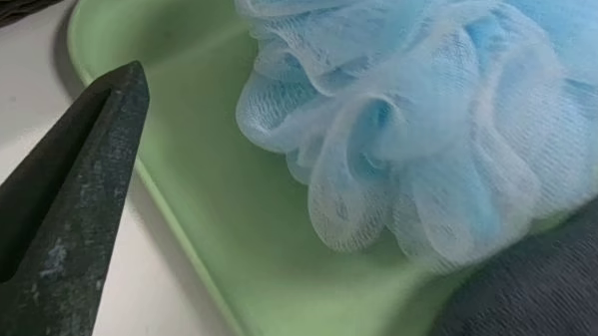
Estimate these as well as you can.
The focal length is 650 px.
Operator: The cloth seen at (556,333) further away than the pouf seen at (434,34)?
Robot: yep
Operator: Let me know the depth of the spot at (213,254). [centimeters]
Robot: The camera is 23.1cm from the spot at (213,254).
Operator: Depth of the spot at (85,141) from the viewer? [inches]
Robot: Around 3.9in.
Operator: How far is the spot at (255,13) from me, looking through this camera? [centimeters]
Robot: That's 18.8cm.
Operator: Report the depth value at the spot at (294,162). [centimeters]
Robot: About 20.7cm from the camera.
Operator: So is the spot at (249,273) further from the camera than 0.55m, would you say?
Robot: nope
